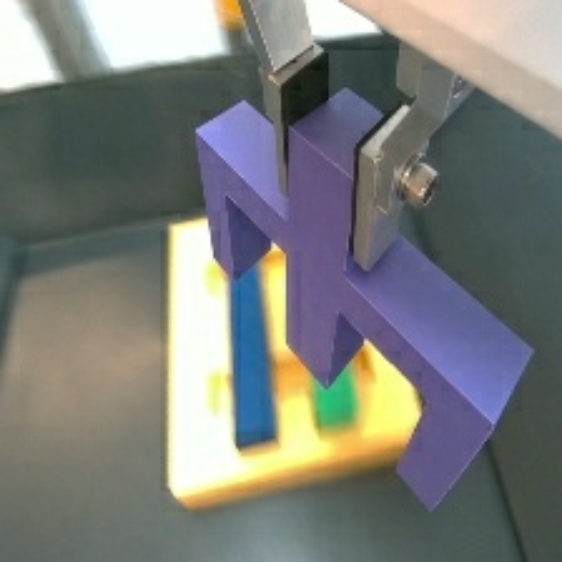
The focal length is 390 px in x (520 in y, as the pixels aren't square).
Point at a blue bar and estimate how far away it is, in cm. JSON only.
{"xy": [252, 360], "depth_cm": 35.7}
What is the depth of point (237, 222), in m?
0.206
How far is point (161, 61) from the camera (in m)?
0.440
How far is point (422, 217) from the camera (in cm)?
51.4
